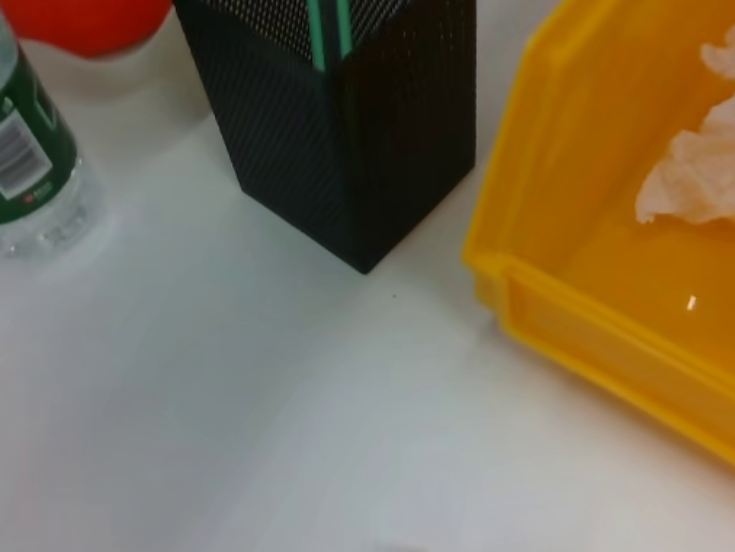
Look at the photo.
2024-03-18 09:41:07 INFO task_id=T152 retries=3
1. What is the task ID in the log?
The task ID is T152.
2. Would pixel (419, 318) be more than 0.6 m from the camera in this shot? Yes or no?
no
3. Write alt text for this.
A black mesh holder between a green-labelled bottle and a yellow bin on a white surface.
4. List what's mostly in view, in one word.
Containers
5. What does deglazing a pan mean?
Loosening browned bits with liquid
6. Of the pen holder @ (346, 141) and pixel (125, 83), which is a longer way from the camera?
pixel (125, 83)
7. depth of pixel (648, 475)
0.290 m
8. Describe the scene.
A black mesh holder stands on a white surface, with a yellow plastic bin holding crumpled white material to its right. On the left is part of a clear bottle with a green label, and a rounded red object sits behind it.
